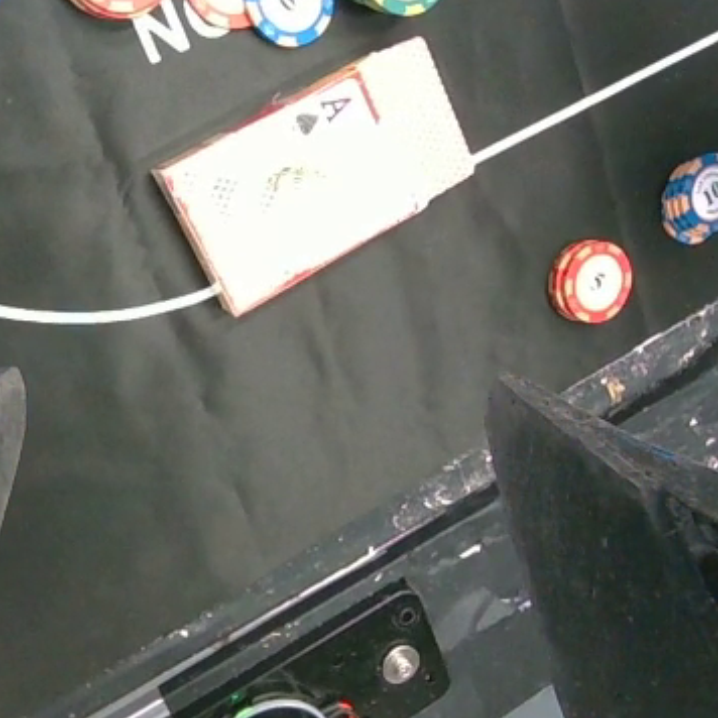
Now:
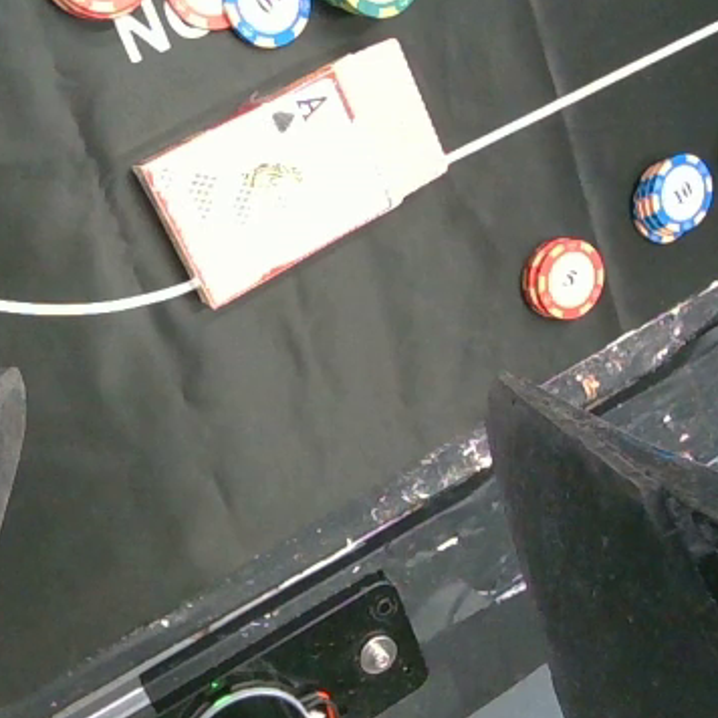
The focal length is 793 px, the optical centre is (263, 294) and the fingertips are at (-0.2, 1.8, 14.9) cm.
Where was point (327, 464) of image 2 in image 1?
[349, 472]
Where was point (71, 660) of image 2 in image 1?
[90, 671]
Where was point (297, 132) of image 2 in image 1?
[321, 134]
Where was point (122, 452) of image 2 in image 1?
[140, 463]
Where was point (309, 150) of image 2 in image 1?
[333, 152]
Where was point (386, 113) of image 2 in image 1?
[411, 114]
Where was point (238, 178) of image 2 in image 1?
[261, 182]
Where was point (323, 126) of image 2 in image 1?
[348, 127]
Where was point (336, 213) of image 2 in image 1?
[360, 216]
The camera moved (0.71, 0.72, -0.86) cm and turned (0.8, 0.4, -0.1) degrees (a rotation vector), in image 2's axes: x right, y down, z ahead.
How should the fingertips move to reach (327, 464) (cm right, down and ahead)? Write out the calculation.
In image 1: (349, 472)
Lens distortion: small
Without the rotation = (349, 472) rotated by (-0.8, -0.4, 0.1) degrees = (343, 484)
Disparity in y = 484 - 464 = 20 px
Pixels from centre = 484 - 294 = 190 px
Depth = (focal length × move down - pixels from centre × move ahead) / disparity = (793 × 0.72 - 190 × (-0.86)) / 20 = (570.96 - (-163.4)) / 20 = 734.36 / 20 = 36.7 cm
Right of the camera = (x - centre x) × depth / focal length = (327 - 263) × 36.7 / 793 = 3.0 cm
Down from the camera = (y - centre y) × depth / focal length = (464 - 294) × 36.7 / 793 = 7.9 cm
Offset = (right, down, depth) - fingertips = (3.0, 7.9, 36.7) - (-0.2, 1.8, 14.9) = (3.2, 6.1, 21.8) cm
Between the fingers? no
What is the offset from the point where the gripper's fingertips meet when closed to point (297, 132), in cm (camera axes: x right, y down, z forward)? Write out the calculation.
In image 1: (321, 134)
Lens distortion: small
Without the rotation = (321, 134) rotated by (-0.8, -0.4, 0.1) degrees = (316, 146)
Disparity in x = 316 - 297 = 19 px
Pixels from centre = 316 - 263 = 53 px
Depth = (focal length × move right - pixels from centre × move ahead) / disparity = (793 × 0.71 - 53 × (-0.86)) / 19 = (563.03 - (-45.58)) / 19 = 608.61 / 19 = 32.0 cm
Right of the camera = (x - centre x) × depth / focal length = (297 - 263) × 32.0 / 793 = 1.4 cm
Down from the camera = (y - centre y) × depth / focal length = (132 - 294) × 32.0 / 793 = -6.5 cm
Offset = (right, down, depth) - fingertips = (1.4, -6.5, 32.0) - (-0.2, 1.8, 14.9) = (1.6, -8.3, 17.1) cm
Between the fingers? no
